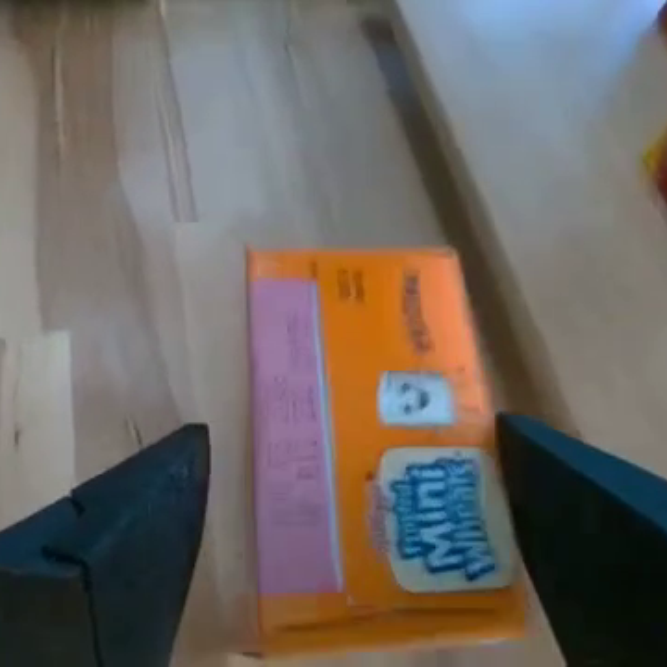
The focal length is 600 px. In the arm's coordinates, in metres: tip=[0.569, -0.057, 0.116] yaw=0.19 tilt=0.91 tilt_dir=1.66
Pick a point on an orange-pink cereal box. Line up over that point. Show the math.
Orange-pink cereal box: pixel (380, 445)
Where the gripper would land: (355, 435)
Offset right in the image ≈ 0.002 m
Offset up in the image ≈ -0.004 m
Image right, in the arm's axes = (cos(yaw), sin(yaw)) = (cos(0.19), sin(0.19)) = (0.982, 0.189)
Image up, in the arm's axes = (-sin(yaw), cos(yaw)) = (-0.189, 0.982)
Move = offset right * image right + offset up * image up = 0.002 * (0.982, 0.189) + (-0.004) * (-0.189, 0.982) = (0.003, -0.004) m
New position = tip + move = (0.569, -0.057) + (0.003, -0.004) = (0.572, -0.061) m
Distance to move = sqrt(0.003^2 + (-0.004)^2) = 0.005 m
Lined up before the move (within 0.02 m)? 0.005 < 0.02, so yes
